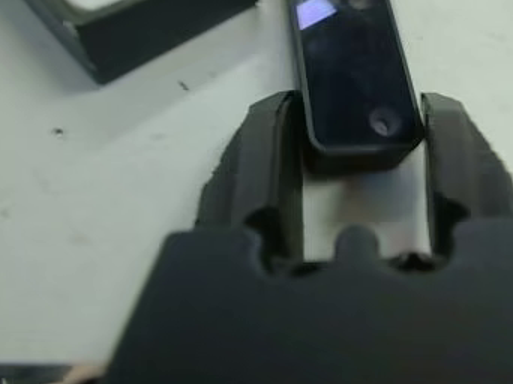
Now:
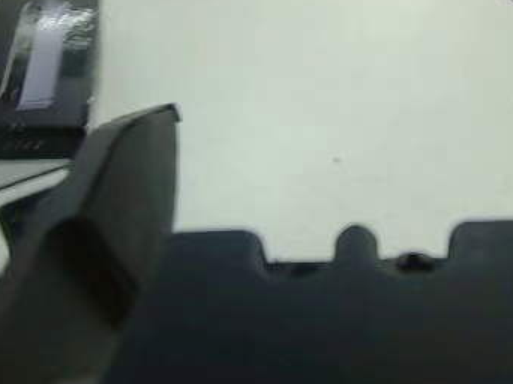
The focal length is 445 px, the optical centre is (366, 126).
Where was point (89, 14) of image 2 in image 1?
out of view
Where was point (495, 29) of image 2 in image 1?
out of view
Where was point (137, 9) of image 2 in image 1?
out of view
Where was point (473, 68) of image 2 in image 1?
out of view
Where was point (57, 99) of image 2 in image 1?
out of view
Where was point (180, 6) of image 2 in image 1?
out of view
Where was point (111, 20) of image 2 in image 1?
out of view
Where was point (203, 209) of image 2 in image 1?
out of view
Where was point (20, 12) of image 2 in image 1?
out of view
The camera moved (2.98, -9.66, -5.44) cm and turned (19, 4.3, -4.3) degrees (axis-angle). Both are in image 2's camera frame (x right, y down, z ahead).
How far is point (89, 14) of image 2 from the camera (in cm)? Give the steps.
Match in image 1: out of view, so can't triangulate
Estimated depth ~ 27.2 cm
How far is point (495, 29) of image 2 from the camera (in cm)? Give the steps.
Match in image 1: out of view, so can't triangulate
Estimated depth ~ 53.3 cm
